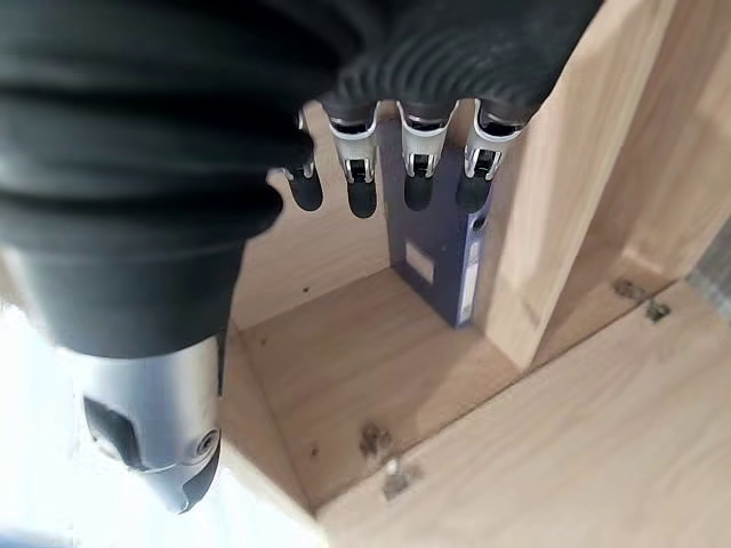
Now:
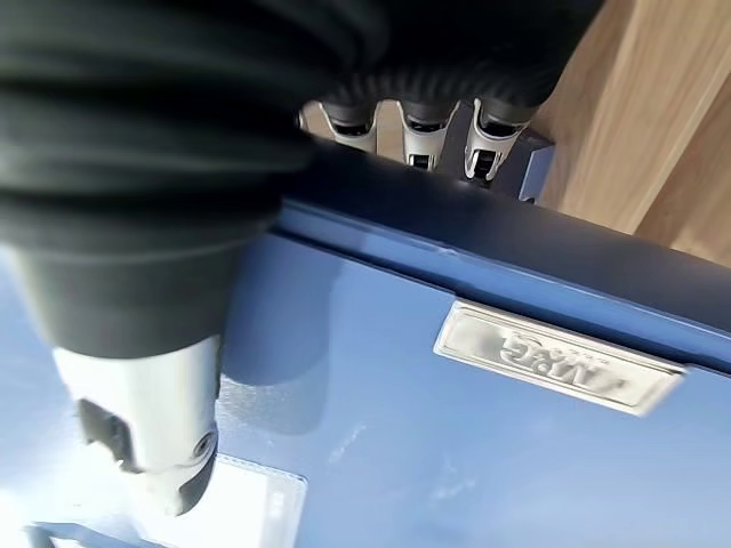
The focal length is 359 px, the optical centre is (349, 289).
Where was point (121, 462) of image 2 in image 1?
on the gripper
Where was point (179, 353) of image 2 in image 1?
on the gripper
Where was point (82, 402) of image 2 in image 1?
on the gripper
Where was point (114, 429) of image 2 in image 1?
on the gripper
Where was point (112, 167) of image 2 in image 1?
on the gripper
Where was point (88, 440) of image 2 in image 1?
on the gripper
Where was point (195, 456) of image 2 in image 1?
on the gripper
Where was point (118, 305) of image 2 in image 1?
on the gripper
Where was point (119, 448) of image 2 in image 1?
on the gripper
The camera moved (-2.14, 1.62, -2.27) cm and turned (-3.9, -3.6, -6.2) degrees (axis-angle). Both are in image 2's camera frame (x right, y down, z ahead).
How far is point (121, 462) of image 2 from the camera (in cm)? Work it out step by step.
Match in image 1: it moves with the camera, so can't triangulate
Estimated depth ~ 7.7 cm
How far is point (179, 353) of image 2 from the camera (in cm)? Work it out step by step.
Match in image 1: it moves with the camera, so can't triangulate
Estimated depth ~ 6.6 cm
